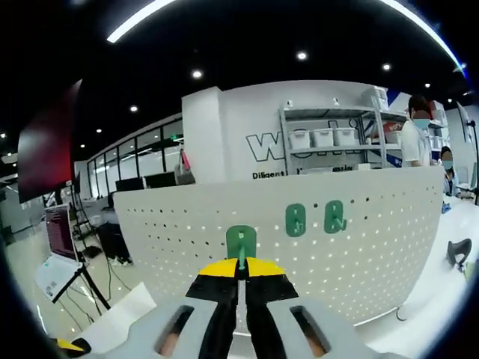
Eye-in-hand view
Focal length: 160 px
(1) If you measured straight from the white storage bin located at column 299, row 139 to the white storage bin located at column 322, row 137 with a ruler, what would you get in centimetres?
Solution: 32.7 centimeters.
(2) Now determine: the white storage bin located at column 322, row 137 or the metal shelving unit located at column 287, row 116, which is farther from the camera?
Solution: The metal shelving unit.
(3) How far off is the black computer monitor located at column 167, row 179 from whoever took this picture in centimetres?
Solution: 327.3 centimeters.
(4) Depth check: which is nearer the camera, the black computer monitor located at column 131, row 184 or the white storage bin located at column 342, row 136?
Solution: The white storage bin.
